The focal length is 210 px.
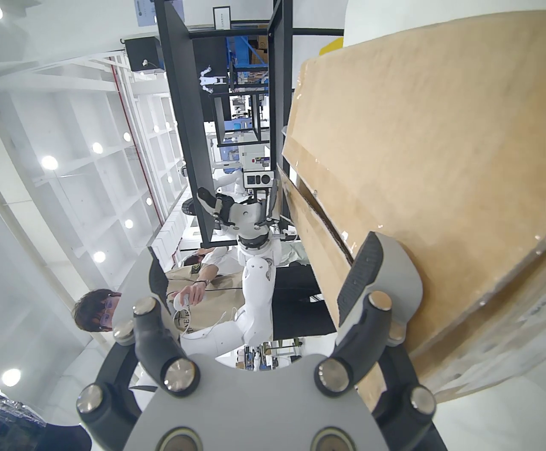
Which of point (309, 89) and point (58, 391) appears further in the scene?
point (58, 391)

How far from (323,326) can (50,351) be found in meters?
3.489

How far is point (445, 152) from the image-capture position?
7.0 centimetres

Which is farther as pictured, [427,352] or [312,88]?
[312,88]

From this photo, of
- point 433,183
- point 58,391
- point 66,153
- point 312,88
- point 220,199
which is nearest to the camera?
point 433,183

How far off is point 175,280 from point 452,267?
114.7cm

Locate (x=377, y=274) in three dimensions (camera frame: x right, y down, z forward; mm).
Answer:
(45, 19, 81)

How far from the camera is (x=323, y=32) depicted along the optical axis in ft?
2.715

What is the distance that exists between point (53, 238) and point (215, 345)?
3173mm

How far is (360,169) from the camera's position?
0.121 m

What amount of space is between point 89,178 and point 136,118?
168.4cm

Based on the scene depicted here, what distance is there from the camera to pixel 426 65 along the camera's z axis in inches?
3.10

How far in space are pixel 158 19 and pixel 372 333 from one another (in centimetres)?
80.8

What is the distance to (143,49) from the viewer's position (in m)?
2.890

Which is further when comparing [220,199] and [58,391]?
[58,391]

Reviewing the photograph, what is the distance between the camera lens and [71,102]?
3.206 m

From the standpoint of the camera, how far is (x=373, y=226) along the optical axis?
108 mm

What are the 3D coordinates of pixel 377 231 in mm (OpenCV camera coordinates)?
(59, 3, 104)

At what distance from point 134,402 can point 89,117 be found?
5179mm

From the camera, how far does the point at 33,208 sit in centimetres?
235.9

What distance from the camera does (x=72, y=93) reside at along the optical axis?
10.570ft

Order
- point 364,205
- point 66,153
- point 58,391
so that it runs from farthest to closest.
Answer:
point 66,153 → point 58,391 → point 364,205

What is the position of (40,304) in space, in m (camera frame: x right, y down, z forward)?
(-2.753, 0.938, 2.394)
